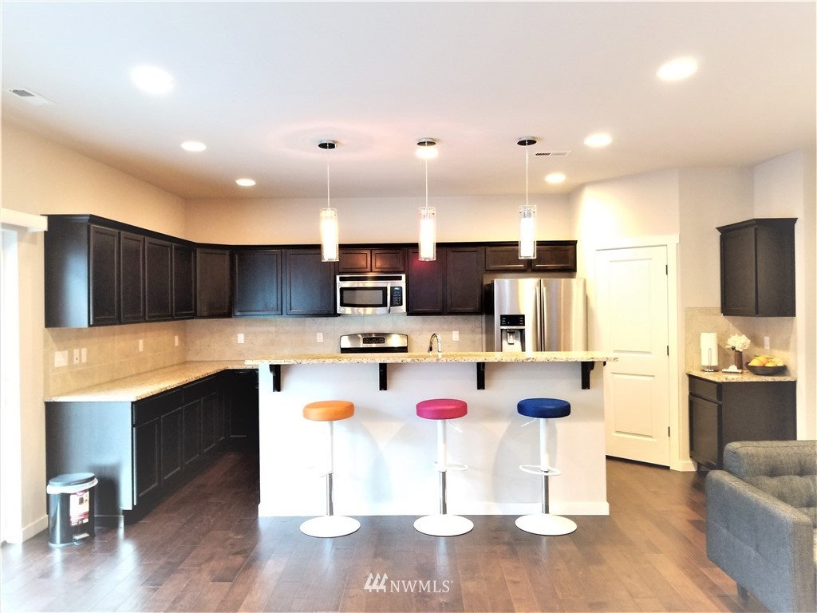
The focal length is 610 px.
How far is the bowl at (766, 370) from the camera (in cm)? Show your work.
Edges: (747, 369), (787, 369)
True size ≈ 33.5 cm
Size in the image = 787 - 747 = 40 px
Depth = focal length · true size / size in the image = 610 · 33.5 / 40 = 510.9 cm
